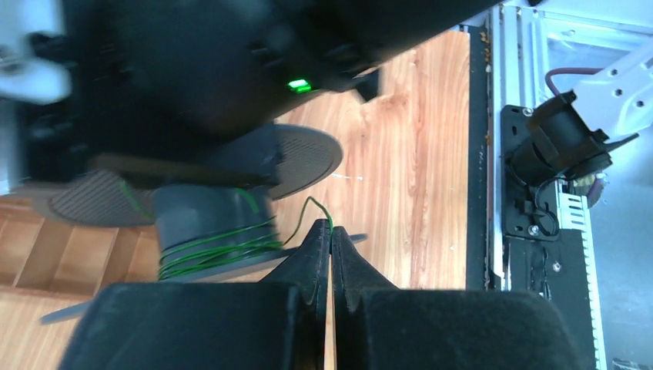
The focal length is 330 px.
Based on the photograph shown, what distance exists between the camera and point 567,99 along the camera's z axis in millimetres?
328

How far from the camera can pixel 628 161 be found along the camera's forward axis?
47.6 cm

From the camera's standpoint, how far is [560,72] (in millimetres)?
527

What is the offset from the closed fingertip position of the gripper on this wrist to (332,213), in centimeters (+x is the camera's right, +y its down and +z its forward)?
(0.0, 1.4, 28.2)

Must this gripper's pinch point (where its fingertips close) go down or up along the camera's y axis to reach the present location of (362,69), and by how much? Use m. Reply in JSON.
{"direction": "up", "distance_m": 0.048}

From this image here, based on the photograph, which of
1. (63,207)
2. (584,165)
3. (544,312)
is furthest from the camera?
(584,165)

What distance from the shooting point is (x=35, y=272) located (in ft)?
1.18

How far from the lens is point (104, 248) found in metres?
0.40

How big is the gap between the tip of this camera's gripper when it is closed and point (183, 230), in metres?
0.09

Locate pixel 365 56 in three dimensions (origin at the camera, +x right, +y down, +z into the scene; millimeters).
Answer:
(8, -31, 78)

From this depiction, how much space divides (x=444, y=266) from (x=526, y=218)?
0.424 ft

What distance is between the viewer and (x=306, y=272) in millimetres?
88

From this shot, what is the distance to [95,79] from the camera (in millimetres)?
77

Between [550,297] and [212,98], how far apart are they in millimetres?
457

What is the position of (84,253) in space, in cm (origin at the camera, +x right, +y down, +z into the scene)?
(-30.0, 7.8, 39.8)

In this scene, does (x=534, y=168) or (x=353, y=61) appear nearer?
(x=353, y=61)

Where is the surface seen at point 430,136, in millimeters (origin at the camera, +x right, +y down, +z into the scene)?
(142, -74, 479)

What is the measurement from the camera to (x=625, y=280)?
0.41 metres

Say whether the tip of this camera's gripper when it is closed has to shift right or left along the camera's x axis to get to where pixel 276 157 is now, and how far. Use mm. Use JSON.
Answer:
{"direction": "left", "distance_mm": 22}

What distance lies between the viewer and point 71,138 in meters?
0.07

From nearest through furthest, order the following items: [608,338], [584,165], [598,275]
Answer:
1. [584,165]
2. [608,338]
3. [598,275]

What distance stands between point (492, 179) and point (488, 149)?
0.05m

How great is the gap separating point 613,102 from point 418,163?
218mm

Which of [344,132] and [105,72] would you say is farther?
[344,132]

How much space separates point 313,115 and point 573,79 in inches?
16.48

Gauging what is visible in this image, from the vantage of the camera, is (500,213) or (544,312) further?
(500,213)

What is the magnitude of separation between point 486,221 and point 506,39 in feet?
1.05
